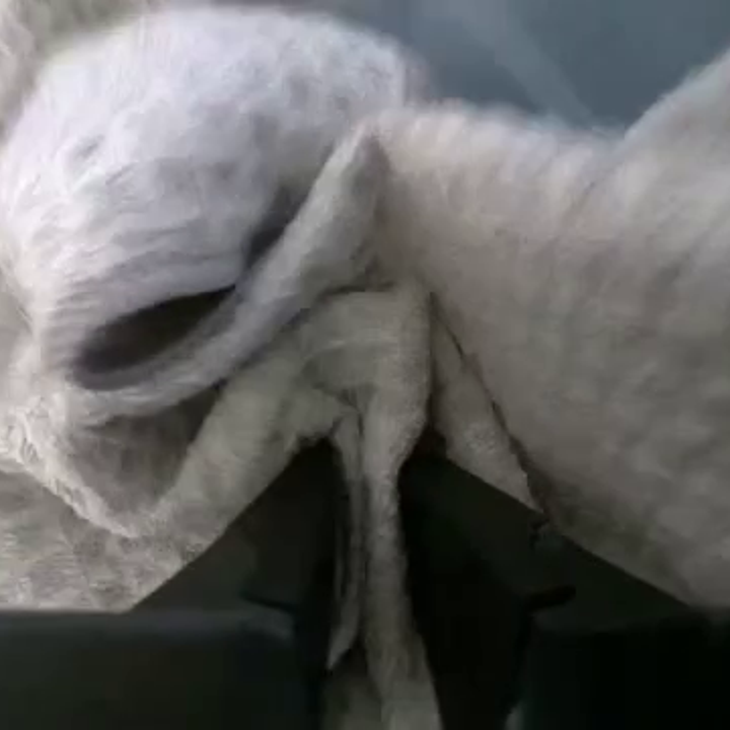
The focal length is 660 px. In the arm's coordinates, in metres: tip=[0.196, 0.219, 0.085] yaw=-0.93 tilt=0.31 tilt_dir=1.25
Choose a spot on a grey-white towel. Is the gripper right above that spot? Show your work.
Grey-white towel: pixel (372, 509)
Going straight down, the gripper lands at: (366, 486)
Gap right in the picture ~ 0.002 m
Gap up in the picture ~ 0.003 m
Picture right, in the arm's axes = (cos(yaw), sin(yaw)) = (cos(-0.93), sin(-0.93)) = (0.598, -0.802)
Picture up, in the arm's axes = (-sin(yaw), cos(yaw)) = (0.802, 0.598)
Move = gap right * picture right + gap up * picture up = 0.002 * (0.598, -0.802) + 0.003 * (0.802, 0.598) = (0.004, 0.000) m
New position = tip + move = (0.196, 0.219) + (0.004, 0.000) = (0.200, 0.219) m
Distance to move = sqrt(0.004**2 + 0.000**2) = 0.004 m
Lined up (within 0.02 m)? 0.004 < 0.02, so yes
